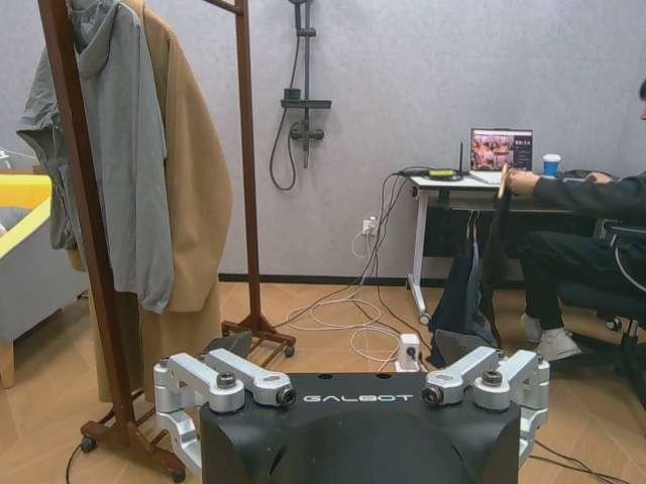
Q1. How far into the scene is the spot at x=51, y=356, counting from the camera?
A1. 1.77 meters or so.

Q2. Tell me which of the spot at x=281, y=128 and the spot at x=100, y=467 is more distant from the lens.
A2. The spot at x=281, y=128, by depth.

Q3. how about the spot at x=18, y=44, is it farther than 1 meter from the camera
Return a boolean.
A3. True

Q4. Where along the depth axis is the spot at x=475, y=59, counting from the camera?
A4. 2.17 meters from the camera.

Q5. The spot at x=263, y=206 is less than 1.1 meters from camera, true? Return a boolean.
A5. False

